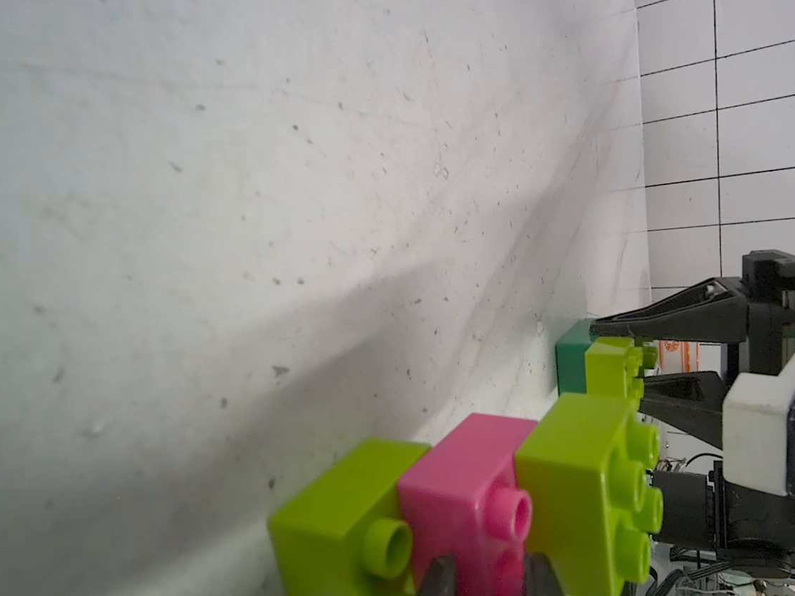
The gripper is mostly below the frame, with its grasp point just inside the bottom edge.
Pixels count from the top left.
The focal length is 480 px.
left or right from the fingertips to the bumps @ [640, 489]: Right
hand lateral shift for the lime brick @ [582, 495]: 2.3 cm to the right
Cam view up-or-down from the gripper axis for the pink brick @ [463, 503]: Up
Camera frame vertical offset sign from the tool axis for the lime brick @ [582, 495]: Up
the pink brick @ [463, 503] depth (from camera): 8.9 cm
